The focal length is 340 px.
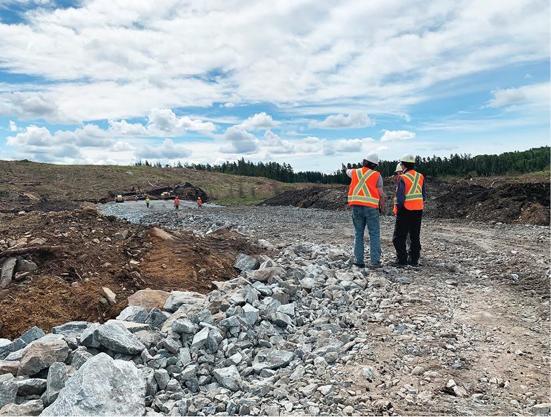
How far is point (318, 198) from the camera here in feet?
107

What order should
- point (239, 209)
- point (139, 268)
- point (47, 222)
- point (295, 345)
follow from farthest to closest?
point (239, 209) → point (47, 222) → point (139, 268) → point (295, 345)

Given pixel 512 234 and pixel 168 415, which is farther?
pixel 512 234

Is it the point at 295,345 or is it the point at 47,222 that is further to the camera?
the point at 47,222

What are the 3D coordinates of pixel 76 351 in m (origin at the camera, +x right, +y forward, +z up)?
(-2.05, 3.46, -1.47)

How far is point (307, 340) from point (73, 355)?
261cm

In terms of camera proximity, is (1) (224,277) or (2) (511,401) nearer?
(2) (511,401)

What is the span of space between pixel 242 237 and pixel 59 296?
6634 millimetres

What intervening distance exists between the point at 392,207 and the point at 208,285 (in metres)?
19.9

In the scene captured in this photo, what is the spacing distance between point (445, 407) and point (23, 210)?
2997 centimetres

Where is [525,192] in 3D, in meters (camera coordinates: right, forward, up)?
(12.54, 16.91, 0.79)

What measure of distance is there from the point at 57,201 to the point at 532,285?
3493 cm

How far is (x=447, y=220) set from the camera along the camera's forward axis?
653 inches

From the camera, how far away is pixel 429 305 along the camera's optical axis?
5.12 metres

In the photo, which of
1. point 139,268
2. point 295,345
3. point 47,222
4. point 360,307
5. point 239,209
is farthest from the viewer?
point 239,209

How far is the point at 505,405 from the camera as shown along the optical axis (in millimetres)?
2850

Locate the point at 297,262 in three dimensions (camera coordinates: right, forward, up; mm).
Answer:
(500, 7738, -1237)

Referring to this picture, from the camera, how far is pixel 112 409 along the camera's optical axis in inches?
112

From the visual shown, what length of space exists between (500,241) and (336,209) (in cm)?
1874

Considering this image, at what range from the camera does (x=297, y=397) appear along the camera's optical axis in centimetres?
315

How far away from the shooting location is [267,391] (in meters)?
3.29

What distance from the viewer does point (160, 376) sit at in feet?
11.0

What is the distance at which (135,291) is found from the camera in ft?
19.7
